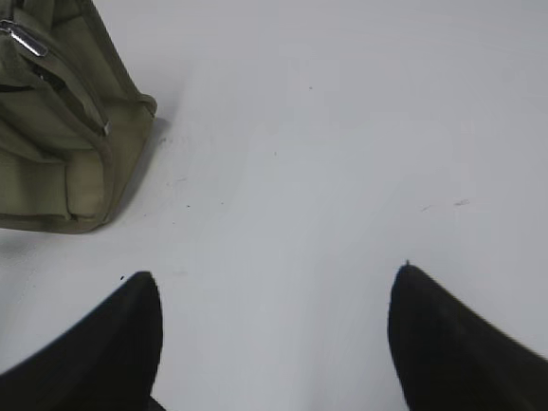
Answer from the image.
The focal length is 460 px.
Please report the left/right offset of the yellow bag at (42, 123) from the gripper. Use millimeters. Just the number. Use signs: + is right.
-173

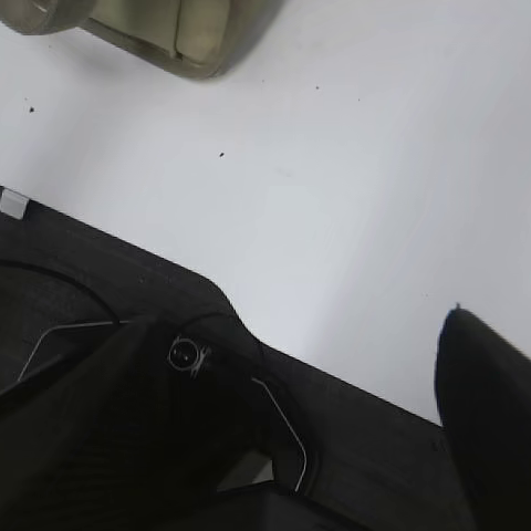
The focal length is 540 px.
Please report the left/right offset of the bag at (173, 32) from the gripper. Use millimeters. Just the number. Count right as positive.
-85

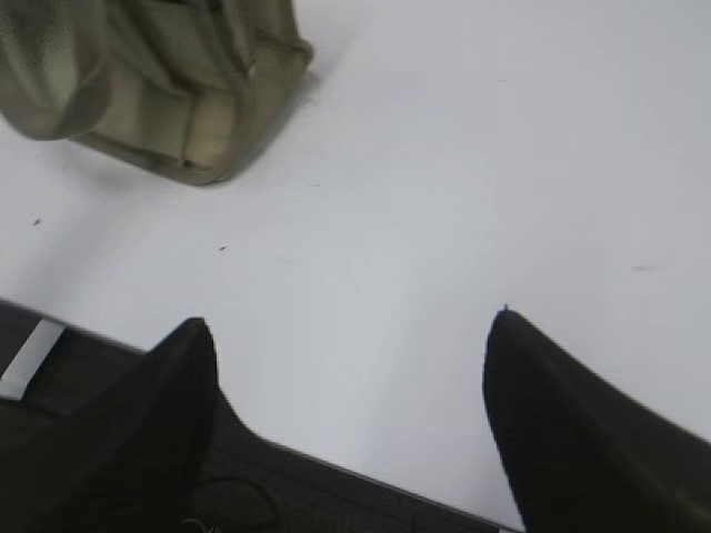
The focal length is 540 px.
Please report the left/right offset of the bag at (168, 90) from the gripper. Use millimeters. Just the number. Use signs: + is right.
-126

